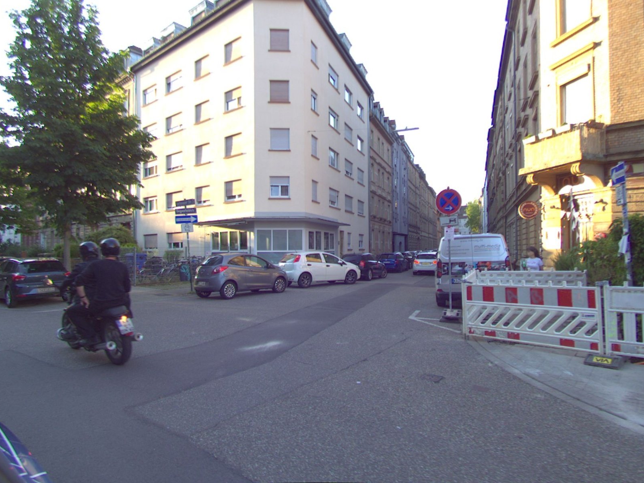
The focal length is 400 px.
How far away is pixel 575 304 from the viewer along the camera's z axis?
5806 mm

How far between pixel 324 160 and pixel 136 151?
531 inches

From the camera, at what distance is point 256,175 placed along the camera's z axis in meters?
23.4

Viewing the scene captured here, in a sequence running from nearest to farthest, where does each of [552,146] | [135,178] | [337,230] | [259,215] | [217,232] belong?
[552,146]
[135,178]
[259,215]
[217,232]
[337,230]

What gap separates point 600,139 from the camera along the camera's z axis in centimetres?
1224

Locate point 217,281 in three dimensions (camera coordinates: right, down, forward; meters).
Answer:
(-3.34, 1.23, 12.85)

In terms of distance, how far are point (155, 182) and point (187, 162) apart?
463cm

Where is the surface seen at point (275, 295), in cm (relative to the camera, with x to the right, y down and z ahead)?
(-164, 186, 1421)

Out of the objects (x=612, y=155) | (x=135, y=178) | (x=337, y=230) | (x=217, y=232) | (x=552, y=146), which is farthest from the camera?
(x=337, y=230)

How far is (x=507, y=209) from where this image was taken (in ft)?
102

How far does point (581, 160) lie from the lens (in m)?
12.1

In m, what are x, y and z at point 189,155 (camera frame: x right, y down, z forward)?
(-9.20, -5.79, 27.97)

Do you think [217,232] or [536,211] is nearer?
[536,211]

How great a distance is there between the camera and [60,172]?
14757 mm

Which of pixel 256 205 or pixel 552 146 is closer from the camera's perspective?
pixel 552 146

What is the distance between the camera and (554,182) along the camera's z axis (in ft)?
46.4

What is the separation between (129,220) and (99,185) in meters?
21.6

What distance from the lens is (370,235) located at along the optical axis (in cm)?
3848

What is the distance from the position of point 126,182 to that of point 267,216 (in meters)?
9.62

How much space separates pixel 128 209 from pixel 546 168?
1563cm

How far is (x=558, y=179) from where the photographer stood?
14.1 m

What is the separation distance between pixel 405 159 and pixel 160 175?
4021cm

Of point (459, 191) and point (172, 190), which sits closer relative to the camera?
point (459, 191)
